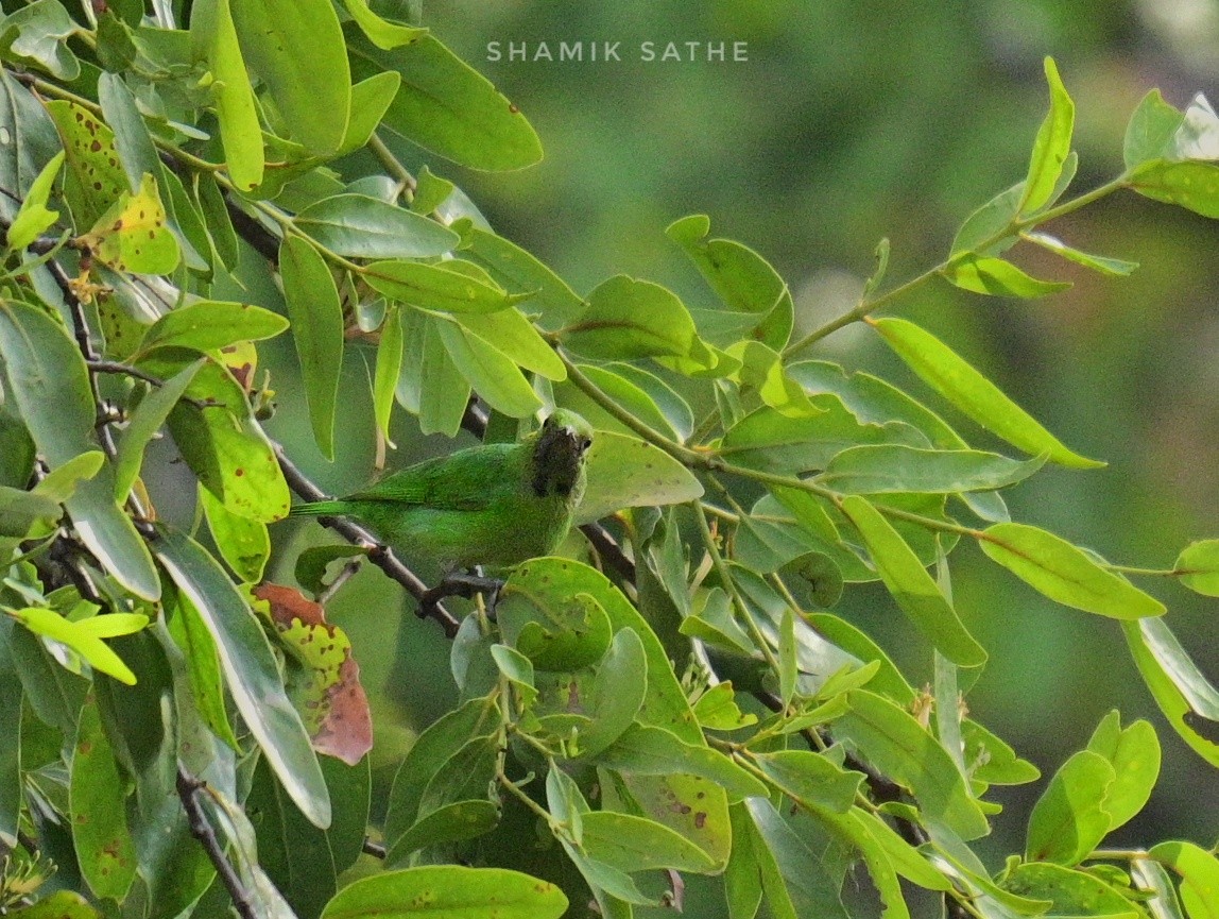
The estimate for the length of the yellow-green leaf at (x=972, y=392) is 11.4 centimetres.
